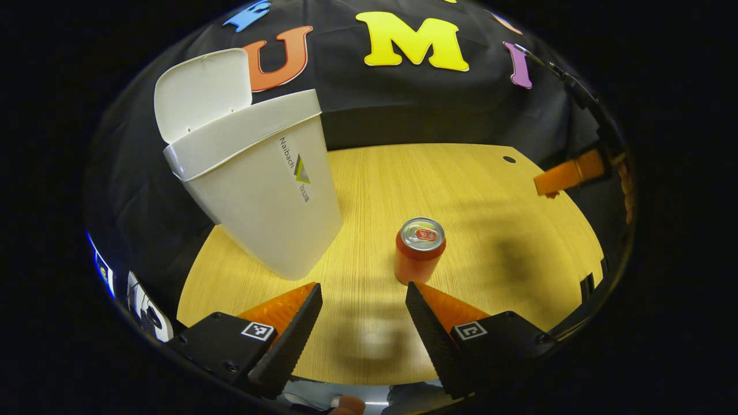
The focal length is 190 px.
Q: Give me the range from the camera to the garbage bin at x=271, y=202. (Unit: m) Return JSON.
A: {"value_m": 0.188}
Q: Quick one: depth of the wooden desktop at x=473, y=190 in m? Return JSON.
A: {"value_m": 0.386}
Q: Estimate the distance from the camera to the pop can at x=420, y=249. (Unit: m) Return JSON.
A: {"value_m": 0.181}
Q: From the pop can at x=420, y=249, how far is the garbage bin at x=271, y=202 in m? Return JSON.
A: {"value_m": 0.172}
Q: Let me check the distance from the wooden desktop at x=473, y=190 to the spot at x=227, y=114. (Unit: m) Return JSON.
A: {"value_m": 0.470}
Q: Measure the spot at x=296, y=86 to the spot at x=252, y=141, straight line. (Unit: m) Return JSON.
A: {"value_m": 0.456}
